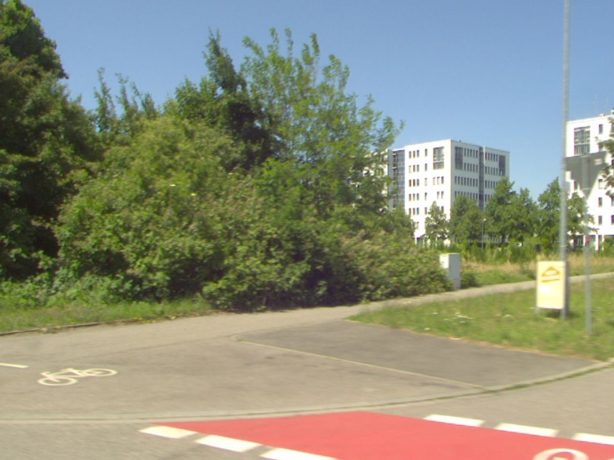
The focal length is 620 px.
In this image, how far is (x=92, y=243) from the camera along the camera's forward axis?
14302 mm

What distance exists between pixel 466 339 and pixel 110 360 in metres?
5.67

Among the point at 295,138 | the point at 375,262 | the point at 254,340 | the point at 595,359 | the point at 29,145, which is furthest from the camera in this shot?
the point at 295,138

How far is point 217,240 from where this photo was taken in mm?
14398

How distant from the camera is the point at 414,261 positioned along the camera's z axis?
2041 cm

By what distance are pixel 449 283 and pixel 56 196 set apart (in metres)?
12.3

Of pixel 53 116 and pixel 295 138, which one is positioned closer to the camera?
pixel 53 116

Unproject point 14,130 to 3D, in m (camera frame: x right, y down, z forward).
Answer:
(-8.06, -2.64, 17.75)

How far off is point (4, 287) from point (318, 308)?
7.79 m

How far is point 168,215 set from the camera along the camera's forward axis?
14.5 metres

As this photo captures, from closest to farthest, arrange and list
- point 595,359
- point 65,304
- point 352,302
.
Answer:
point 595,359
point 65,304
point 352,302

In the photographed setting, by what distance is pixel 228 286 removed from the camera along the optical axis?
13.7 meters

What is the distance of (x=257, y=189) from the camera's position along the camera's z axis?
16.7 m

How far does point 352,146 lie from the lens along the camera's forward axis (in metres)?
20.7

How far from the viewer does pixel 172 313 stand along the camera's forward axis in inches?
512

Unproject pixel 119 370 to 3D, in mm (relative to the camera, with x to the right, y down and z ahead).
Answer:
(-2400, 1741, 8021)

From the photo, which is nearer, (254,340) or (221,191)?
(254,340)

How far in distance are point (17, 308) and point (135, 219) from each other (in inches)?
123

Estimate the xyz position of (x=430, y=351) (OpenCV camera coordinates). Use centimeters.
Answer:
(193, 182, 946)

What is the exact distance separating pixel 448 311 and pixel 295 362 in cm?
574

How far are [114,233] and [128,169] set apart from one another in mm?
4088

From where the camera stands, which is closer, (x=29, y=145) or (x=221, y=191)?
(x=221, y=191)

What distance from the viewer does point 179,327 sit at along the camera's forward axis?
11653mm
